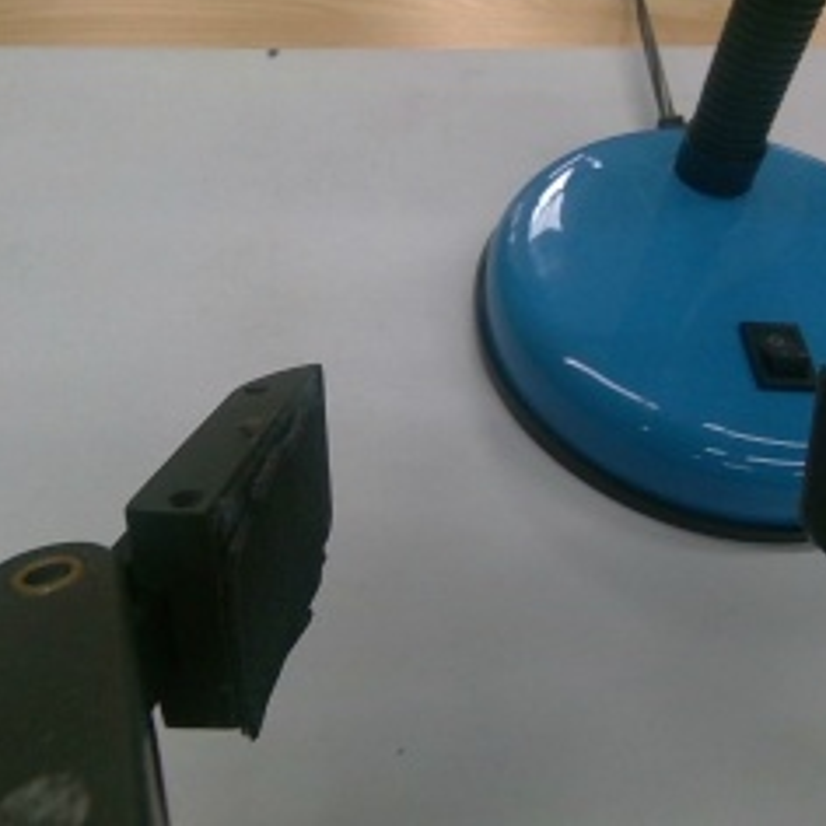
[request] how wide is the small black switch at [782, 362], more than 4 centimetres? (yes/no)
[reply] No.
